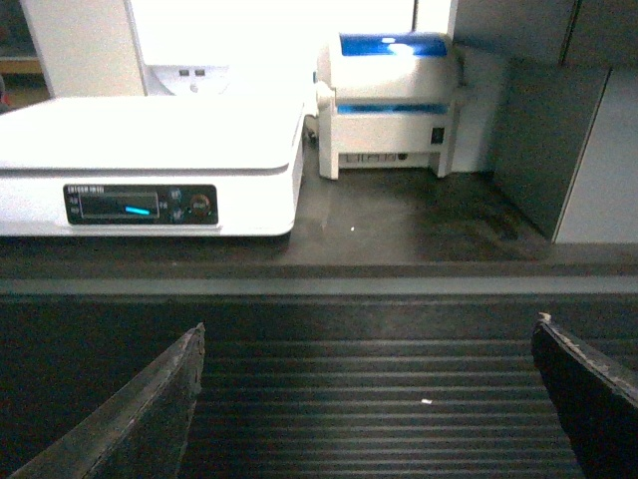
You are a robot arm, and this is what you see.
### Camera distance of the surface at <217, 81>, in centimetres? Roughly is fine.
61

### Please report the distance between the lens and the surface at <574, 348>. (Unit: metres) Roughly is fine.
0.09

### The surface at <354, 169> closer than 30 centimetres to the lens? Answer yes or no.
No.

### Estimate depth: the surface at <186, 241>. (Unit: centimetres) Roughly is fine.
37

